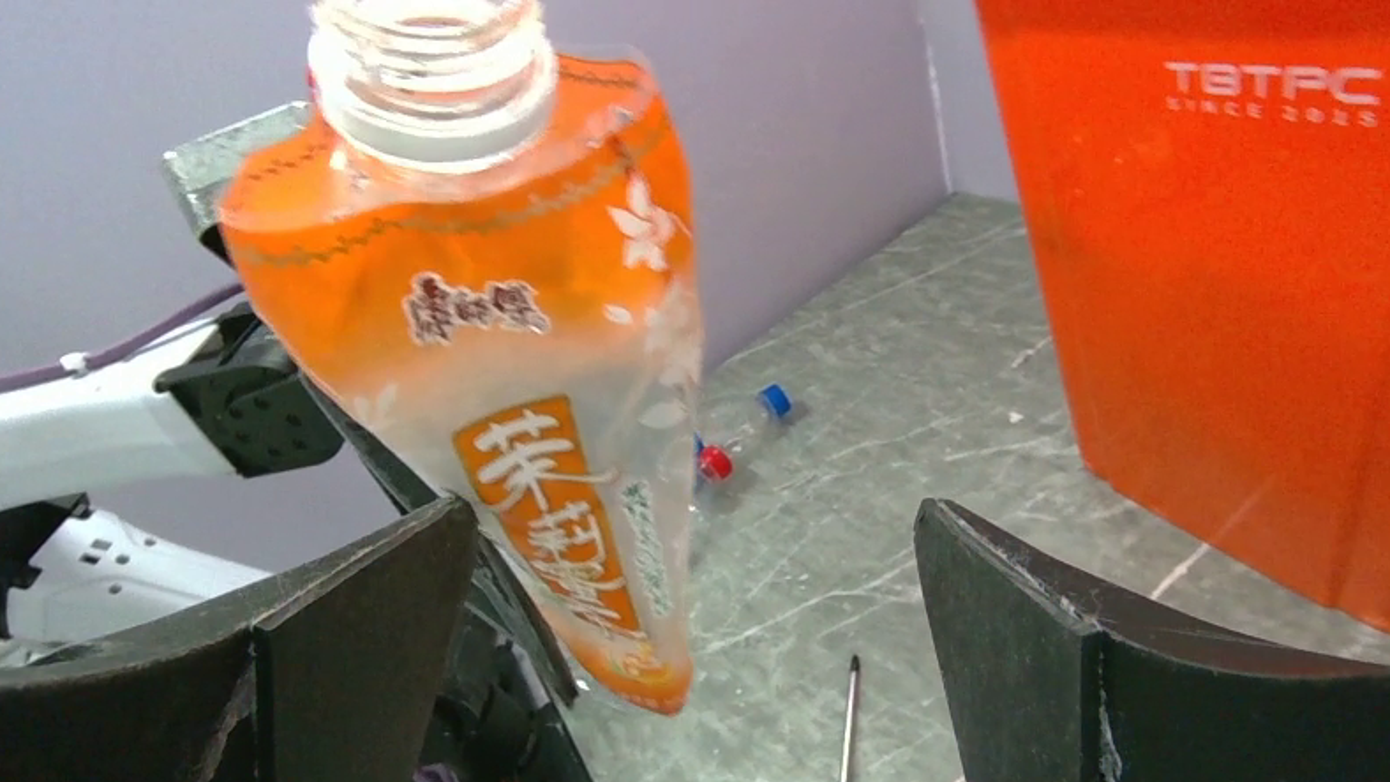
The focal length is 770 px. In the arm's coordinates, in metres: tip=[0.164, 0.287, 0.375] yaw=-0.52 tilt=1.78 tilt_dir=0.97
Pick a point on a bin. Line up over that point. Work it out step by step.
Bin: pixel (1232, 131)
Going straight down, the gripper lands at: (695, 516)
Error right in the picture ≈ 0.196 m
Error up in the picture ≈ 0.203 m
Picture right, in the arm's axes = (cos(yaw), sin(yaw)) = (cos(-0.52), sin(-0.52)) = (0.868, -0.497)
Picture up, in the arm's axes = (-sin(yaw), cos(yaw)) = (0.497, 0.868)
Move = error right × picture right + error up × picture up = 0.196 × (0.868, -0.497) + 0.203 × (0.497, 0.868) = (0.271, 0.079) m
Goal = tip + move = (0.164, 0.287) + (0.271, 0.079) = (0.435, 0.366) m
Length of the move = √(0.271² + 0.079²) = 0.282 m
Lined up already (within 0.02 m)? 0.282 ≥ 0.02, so no
